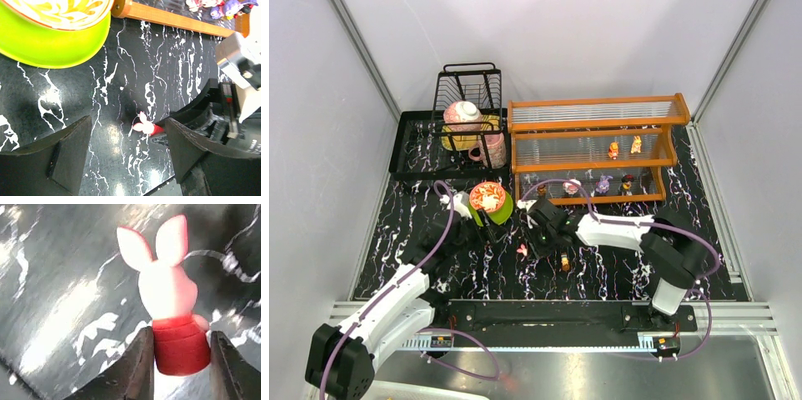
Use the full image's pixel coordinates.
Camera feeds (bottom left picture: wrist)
Now determine: the pink-eared toy at [165, 278] or point [46, 265], which is farther from the camera?

Out of the pink-eared toy at [165, 278] and point [46, 265], the one further from the camera is point [46, 265].

Now determine: point [22, 206] or point [172, 347], which is farther from the camera?

Out of point [22, 206] and point [172, 347], the one further from the camera is point [22, 206].

Now determine: point [190, 220] or point [117, 340], which is farther from the camera?

Out of point [190, 220] and point [117, 340], the one further from the camera is point [117, 340].

Check whether the distance from the camera to point [31, 301] is below 6 inches. Reply YES or NO.

NO

In the actual world, point [46, 265] is how far from point [190, 220]? Measure in inches. Roughly is fine.

distance from point [46, 265] to point [190, 220] is roughly 3 inches

Guess how far point [110, 353] is from the lens. Measure in inches. Roughly is fine.

The camera is separated from point [110, 353] by 8 inches.

Distance, point [31, 301] to the pink-eared toy at [165, 278]? Measure in inches. Roughly is fine.

The real-world distance between point [31, 301] and the pink-eared toy at [165, 278] is approximately 4 inches.

